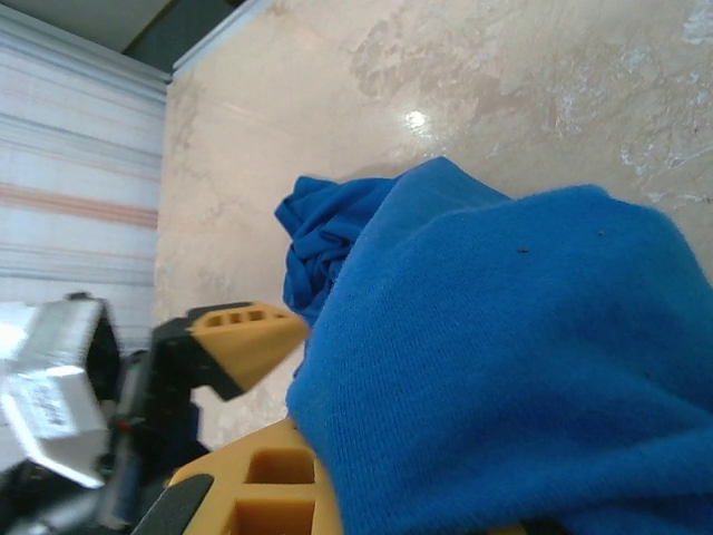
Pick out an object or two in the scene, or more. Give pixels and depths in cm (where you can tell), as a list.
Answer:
- t-shirt (501, 368)
- glossy table (501, 100): 32.1 cm

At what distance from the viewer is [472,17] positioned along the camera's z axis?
0.345 metres

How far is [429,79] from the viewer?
36.9 centimetres

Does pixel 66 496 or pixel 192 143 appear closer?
pixel 66 496

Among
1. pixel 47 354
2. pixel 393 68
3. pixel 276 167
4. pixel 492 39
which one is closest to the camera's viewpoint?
pixel 47 354

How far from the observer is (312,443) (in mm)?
70

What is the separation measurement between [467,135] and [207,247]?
403mm

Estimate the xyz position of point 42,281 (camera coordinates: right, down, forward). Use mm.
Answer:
(-476, 25, 666)

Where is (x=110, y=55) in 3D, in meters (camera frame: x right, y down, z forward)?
(-0.407, -0.351, 0.729)

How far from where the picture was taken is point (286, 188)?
49.2cm

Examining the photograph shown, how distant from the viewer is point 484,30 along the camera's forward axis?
13.27 inches

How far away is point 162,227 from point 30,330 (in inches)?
23.38

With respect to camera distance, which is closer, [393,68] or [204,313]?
[204,313]

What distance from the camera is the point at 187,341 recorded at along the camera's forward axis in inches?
9.71

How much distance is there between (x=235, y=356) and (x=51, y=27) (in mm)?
707

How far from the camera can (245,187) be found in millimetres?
552

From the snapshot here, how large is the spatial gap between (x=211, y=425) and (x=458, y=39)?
51.2cm

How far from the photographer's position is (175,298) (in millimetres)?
662
